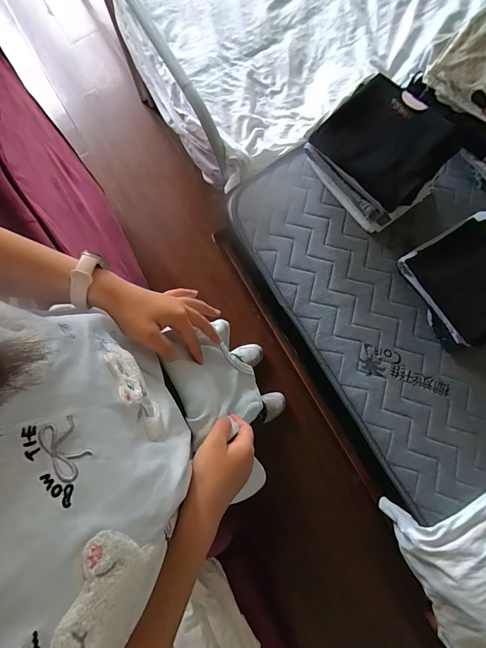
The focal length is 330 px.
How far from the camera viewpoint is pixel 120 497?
18.8cm

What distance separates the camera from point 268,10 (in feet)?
3.228

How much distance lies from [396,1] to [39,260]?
1310mm

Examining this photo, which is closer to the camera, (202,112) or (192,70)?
(202,112)

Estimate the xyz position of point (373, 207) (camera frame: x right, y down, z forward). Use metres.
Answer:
(0.283, -0.254, 0.710)

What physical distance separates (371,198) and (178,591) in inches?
28.81

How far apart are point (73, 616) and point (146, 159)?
175.9 centimetres

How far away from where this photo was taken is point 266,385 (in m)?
1.379

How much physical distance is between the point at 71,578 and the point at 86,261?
0.267 metres

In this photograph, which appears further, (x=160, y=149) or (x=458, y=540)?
(x=160, y=149)

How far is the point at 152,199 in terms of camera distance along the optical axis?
150.8 cm

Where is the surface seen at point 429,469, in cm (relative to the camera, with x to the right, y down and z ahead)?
(40.4, 31.5, 70.6)

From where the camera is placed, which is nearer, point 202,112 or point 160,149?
point 202,112

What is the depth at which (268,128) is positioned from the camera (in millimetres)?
913

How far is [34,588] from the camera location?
0.139m

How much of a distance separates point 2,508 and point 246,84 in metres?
1.108

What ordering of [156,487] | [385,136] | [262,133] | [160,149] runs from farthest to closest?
[160,149] → [262,133] → [385,136] → [156,487]

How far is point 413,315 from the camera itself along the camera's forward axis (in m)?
0.765

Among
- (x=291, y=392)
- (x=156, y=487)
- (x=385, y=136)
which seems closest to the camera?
(x=156, y=487)

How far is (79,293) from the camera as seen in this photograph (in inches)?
12.94

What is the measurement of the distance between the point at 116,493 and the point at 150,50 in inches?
46.49

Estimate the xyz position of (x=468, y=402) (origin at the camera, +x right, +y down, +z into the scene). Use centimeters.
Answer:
(50.4, 17.5, 72.8)

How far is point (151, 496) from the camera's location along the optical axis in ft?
0.698
